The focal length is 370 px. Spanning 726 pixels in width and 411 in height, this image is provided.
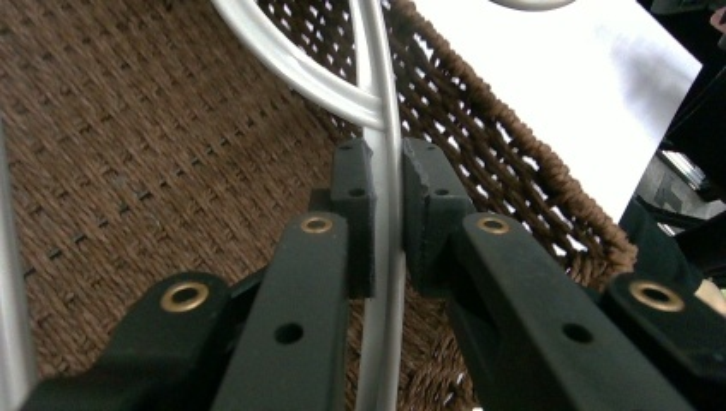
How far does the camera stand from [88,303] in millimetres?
185

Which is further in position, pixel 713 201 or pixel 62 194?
pixel 713 201

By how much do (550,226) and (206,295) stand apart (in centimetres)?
16.8

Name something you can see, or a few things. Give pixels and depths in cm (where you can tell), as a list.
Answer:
- basket [154,172]: 21.5 cm
- hanger [382,172]

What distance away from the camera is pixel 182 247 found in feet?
0.681

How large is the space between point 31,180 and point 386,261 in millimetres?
202

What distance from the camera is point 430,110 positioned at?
7.47 inches

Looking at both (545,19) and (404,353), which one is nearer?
(404,353)

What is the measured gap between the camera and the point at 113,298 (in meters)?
0.189

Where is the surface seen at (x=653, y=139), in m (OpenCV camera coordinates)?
(0.327, -0.075, 0.415)

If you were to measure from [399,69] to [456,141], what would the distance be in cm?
4.6

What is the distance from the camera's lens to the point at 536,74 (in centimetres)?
38.0

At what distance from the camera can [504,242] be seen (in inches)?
2.85

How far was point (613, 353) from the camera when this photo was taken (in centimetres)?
4.8

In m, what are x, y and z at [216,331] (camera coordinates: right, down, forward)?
(-0.023, 0.020, 0.058)

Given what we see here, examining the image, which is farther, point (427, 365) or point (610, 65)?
point (610, 65)

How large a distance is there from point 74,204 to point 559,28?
48.8cm

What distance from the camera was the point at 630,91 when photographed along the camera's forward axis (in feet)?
1.422
